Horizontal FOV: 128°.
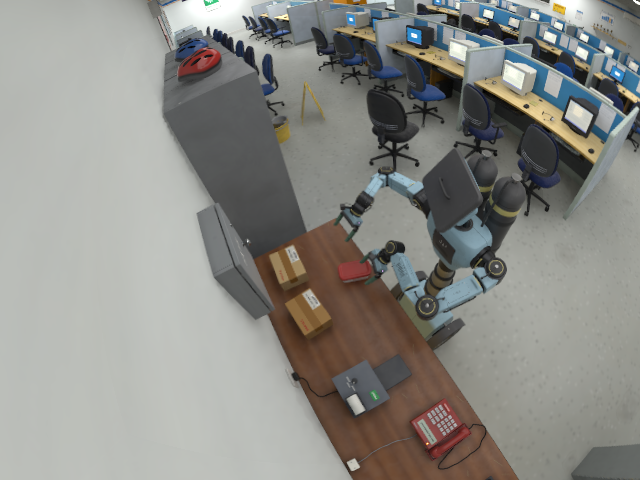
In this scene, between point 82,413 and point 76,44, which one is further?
point 76,44

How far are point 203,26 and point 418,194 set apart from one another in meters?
13.262

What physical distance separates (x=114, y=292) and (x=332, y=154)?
341.5cm

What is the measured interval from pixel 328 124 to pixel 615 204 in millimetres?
4298

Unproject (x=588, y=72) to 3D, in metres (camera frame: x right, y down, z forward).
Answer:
(5.764, -3.596, 3.397)

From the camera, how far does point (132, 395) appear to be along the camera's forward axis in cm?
21.4

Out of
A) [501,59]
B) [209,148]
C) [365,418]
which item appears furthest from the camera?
[501,59]

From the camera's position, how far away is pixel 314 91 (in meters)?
4.655

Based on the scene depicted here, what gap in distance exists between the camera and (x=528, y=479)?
117.2cm

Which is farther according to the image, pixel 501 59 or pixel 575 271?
pixel 501 59

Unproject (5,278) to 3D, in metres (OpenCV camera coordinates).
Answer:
(-0.238, 0.029, 0.119)

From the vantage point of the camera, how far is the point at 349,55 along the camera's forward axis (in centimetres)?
412.4

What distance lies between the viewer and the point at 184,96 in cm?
109.0

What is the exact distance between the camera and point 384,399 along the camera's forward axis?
1022 millimetres

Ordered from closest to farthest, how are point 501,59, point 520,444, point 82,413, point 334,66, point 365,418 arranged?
1. point 82,413
2. point 365,418
3. point 520,444
4. point 501,59
5. point 334,66

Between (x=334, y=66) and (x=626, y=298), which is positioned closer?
(x=626, y=298)

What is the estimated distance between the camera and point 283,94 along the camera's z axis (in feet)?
15.691

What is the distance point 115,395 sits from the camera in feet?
0.625

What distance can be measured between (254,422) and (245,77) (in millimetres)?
1257

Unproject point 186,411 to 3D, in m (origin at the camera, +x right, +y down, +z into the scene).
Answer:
(-0.170, 0.219, 0.291)

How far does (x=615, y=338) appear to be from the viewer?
1.539m

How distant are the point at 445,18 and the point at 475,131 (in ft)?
10.491

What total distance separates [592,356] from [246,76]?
3272 millimetres
